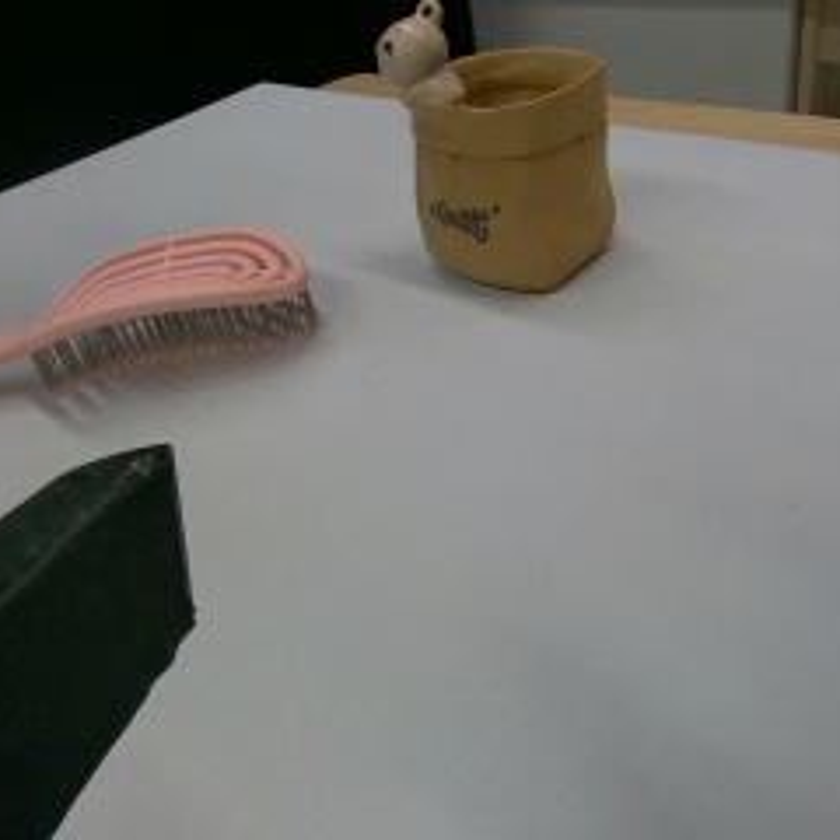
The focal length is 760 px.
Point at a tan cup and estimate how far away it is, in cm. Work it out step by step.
Location: (516, 201)
Endpoints: (419, 174), (605, 166)
Size in pixels = sqrt((605 - 419)**2 + (174 - 166)**2) = 186 px
True size ~ 7.3 cm
Depth = focal length * true size / size in pixels = 760 * 7.3 / 186 = 29.8 cm
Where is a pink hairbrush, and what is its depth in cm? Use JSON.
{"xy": [190, 295], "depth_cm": 28.9}
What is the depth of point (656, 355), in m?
0.27
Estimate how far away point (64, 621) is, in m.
0.07
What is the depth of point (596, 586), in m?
0.20
